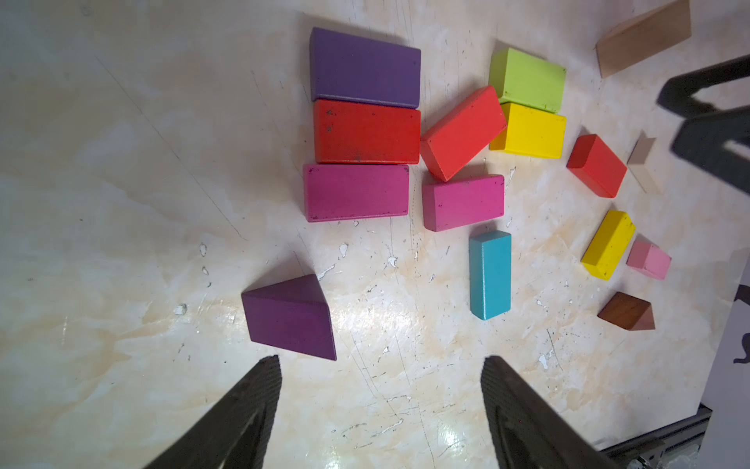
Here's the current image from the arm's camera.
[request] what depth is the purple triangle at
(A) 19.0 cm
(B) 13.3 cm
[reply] (B)
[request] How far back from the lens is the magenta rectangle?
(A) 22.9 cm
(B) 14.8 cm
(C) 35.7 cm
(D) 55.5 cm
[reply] (B)
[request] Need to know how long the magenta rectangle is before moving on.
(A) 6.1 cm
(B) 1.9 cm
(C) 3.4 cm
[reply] (A)
